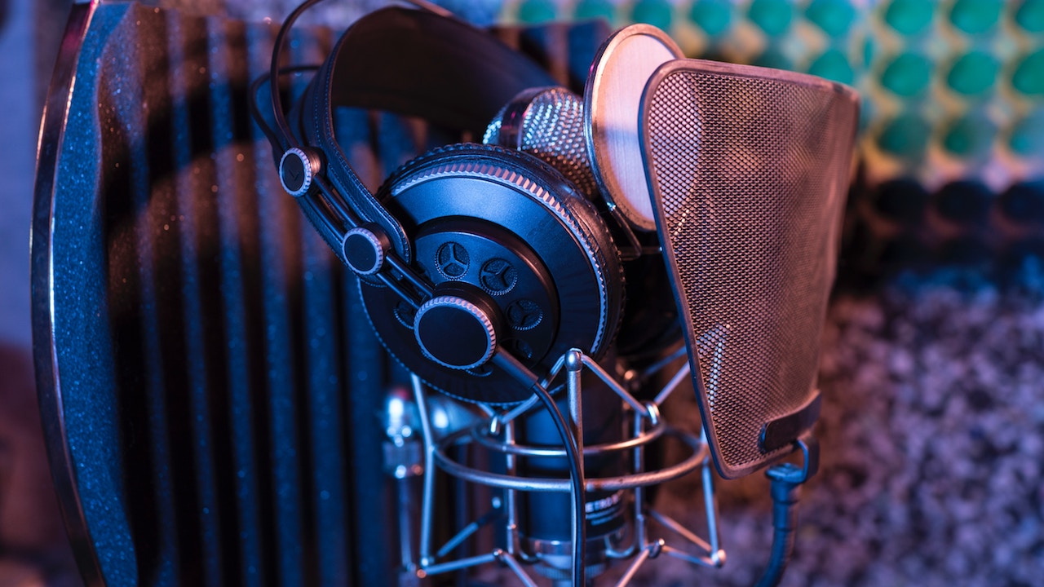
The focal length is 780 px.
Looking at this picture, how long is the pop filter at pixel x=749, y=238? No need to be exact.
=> 146mm
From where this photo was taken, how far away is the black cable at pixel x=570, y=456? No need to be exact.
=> 275mm
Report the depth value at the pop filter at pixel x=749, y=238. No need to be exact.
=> 285mm
